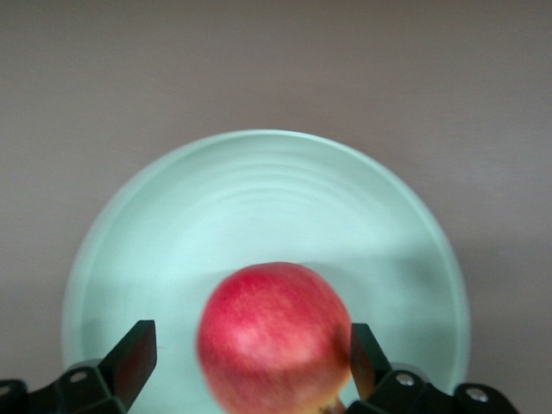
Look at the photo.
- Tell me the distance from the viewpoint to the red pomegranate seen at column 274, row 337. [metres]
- 0.142 meters, roughly.
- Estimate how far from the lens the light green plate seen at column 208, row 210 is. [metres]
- Depth: 0.216 meters.
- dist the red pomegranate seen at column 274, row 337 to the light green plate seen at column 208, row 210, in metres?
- About 0.102 meters, straight-line.
